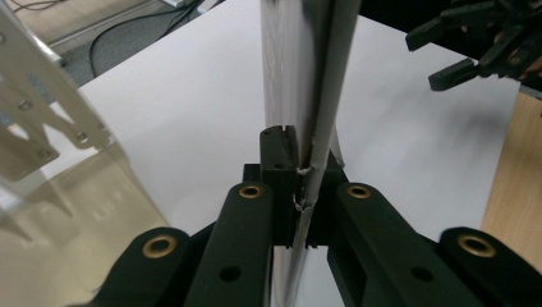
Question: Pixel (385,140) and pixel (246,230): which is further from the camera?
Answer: pixel (385,140)

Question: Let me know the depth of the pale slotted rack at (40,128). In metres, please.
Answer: ~0.251 metres

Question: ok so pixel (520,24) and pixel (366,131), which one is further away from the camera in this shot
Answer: pixel (366,131)

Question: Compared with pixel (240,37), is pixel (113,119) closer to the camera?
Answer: yes

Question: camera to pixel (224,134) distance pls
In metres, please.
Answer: ~0.344 metres

